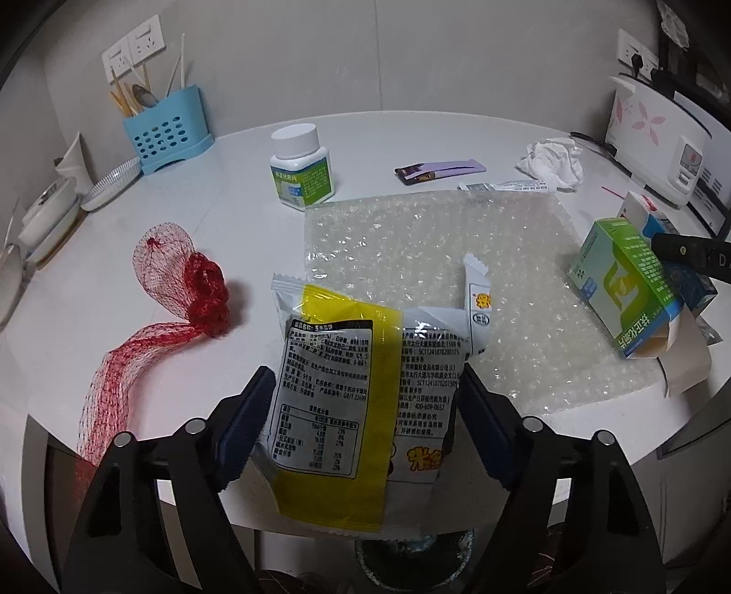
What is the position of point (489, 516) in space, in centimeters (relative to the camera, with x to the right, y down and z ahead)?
(5.6, 9.6, 8.8)

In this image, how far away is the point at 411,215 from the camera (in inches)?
8.45

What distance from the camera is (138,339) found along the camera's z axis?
0.124 meters

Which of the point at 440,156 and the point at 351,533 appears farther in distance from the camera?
the point at 440,156

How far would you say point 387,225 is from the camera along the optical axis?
20.9 cm

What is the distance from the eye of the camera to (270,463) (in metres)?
0.088

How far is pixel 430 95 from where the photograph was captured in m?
0.392

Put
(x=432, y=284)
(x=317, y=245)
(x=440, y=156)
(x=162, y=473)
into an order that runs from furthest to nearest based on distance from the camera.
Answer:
(x=440, y=156), (x=317, y=245), (x=432, y=284), (x=162, y=473)

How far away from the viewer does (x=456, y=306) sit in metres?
0.158

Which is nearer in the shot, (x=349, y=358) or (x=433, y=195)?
(x=349, y=358)

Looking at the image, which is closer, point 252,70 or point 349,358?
point 349,358

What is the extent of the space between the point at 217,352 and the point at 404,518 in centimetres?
13.4

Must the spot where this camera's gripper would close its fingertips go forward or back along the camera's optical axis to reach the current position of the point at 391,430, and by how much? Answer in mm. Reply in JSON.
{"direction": "back", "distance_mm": 31}

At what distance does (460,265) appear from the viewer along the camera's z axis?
0.179m

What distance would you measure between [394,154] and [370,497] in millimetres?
320

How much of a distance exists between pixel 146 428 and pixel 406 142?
0.388 meters

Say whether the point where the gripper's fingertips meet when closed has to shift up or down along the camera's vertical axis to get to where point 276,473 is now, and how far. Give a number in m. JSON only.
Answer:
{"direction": "down", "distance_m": 0.029}

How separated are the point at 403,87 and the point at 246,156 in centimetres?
29.2

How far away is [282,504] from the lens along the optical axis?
0.268ft

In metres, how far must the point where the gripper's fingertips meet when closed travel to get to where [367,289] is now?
0.058

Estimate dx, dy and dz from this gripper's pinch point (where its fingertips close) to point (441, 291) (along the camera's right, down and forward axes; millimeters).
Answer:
(48, -40, 37)

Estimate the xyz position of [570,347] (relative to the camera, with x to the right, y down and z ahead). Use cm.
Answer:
(12.5, 2.8, 13.4)

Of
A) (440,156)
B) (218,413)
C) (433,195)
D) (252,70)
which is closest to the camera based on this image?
(218,413)

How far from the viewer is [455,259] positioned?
183 mm

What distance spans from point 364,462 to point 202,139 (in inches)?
21.44

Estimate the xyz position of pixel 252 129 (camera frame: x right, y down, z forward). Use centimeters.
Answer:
(-21.0, -32.5, 43.2)

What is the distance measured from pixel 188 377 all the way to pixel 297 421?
0.302ft
